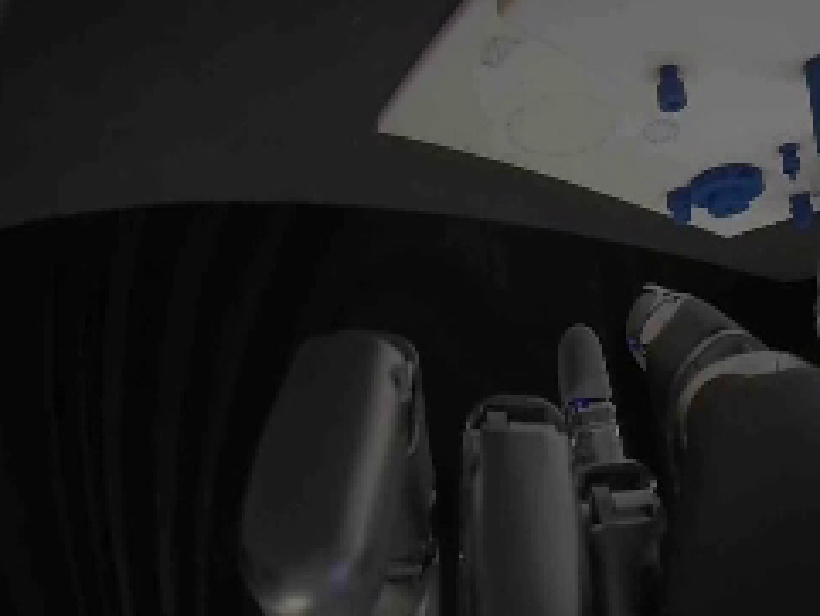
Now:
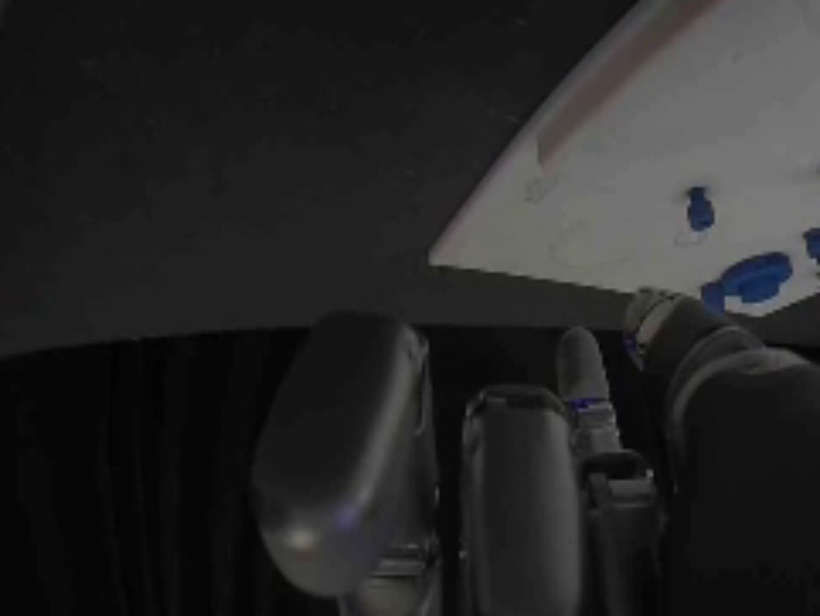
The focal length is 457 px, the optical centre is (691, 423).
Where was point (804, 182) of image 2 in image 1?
[786, 80]
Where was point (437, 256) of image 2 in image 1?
[385, 123]
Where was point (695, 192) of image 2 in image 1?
[667, 70]
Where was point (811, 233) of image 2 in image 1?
[787, 147]
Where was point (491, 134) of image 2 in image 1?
out of view
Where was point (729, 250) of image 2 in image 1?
[700, 152]
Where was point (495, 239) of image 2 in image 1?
[449, 108]
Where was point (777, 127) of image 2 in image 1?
[761, 7]
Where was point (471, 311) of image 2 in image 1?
[421, 193]
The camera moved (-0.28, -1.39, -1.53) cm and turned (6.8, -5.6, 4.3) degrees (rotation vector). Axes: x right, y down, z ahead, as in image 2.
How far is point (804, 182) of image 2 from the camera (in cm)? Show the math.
Same point in image 1: (786, 80)
Lens distortion: too large to triangulate
Estimated depth: about 22.7 cm
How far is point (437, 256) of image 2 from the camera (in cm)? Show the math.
Same point in image 1: (385, 123)
Lens distortion: too large to triangulate
Estimated depth: about 23.3 cm
